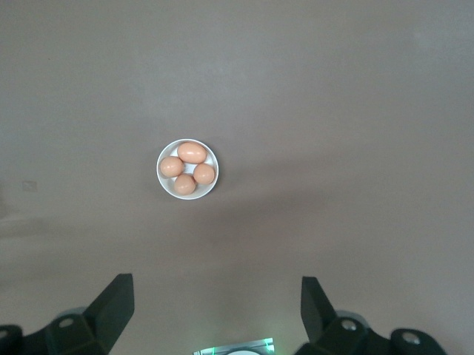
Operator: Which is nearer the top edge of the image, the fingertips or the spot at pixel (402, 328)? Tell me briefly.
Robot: The fingertips are closer to the top edge than the spot at pixel (402, 328).
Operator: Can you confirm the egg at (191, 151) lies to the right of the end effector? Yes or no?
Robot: No
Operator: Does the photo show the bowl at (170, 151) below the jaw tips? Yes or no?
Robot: No.
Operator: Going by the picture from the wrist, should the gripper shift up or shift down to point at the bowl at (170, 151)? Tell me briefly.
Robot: Needs to go up.
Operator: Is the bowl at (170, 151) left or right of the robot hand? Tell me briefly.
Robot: left
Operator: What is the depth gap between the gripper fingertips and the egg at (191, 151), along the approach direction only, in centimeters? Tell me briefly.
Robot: Estimated 39.8 cm.
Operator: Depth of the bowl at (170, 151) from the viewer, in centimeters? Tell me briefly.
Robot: Depth: 57.3 cm.
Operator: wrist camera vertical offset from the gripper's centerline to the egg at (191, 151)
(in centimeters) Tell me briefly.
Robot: Around 6.6 cm up, I think.
